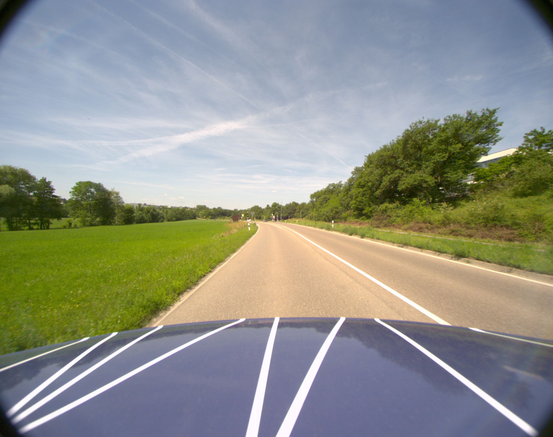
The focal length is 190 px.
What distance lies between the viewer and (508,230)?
9709mm

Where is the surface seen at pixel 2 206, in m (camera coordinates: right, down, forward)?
(-76.43, -4.08, 54.04)

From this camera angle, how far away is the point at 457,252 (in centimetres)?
643

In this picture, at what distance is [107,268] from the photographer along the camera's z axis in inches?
295

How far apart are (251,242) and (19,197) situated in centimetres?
8498

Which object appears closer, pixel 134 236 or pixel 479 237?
pixel 479 237

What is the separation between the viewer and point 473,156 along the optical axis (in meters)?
19.9

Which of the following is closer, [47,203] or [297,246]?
[297,246]

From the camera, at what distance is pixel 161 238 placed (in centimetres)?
1998

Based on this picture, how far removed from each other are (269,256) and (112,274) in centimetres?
552

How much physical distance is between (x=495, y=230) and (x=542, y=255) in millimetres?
4070

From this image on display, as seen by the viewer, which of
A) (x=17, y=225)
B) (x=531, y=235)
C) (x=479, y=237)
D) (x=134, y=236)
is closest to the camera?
(x=531, y=235)

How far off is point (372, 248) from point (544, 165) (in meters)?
17.7

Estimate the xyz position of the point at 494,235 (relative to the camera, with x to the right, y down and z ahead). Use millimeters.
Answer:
(11555, 804, 10331)

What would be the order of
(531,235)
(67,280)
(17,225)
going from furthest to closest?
(17,225) → (531,235) → (67,280)

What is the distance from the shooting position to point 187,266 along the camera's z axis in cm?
635

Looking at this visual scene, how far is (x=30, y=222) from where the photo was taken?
59320mm

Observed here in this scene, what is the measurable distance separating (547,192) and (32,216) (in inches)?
4090

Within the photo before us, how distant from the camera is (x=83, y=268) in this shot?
24.4 feet

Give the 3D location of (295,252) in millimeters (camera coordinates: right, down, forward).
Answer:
(832, 1522, 9232)

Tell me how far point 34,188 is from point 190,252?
8736 cm

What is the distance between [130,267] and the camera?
22.9 feet

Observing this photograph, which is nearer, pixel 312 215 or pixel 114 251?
pixel 114 251
